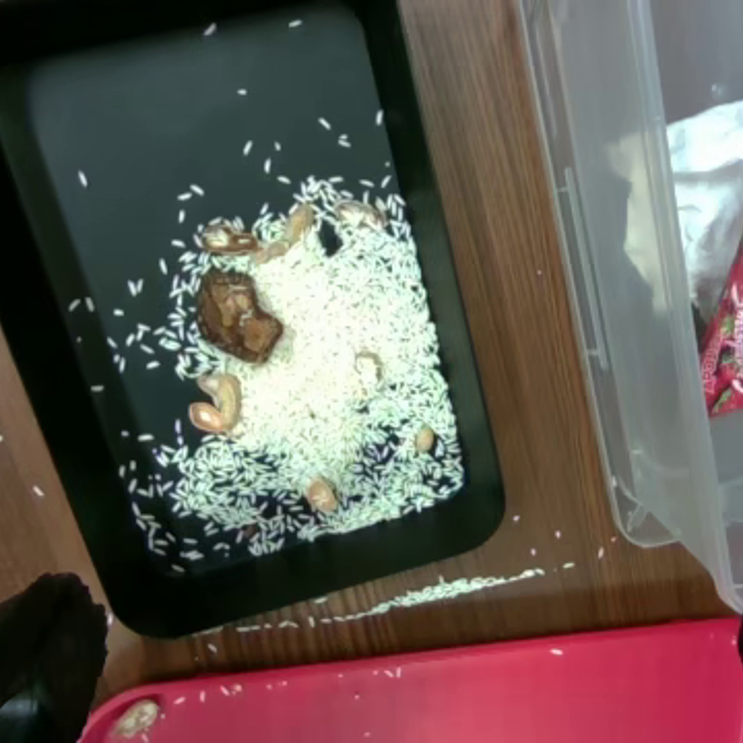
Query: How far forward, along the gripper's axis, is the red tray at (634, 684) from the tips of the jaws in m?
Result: approx. 0.209m
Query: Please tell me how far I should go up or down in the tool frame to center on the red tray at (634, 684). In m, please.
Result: 0.275m down
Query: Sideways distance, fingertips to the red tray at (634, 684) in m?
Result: 0.129m to the right
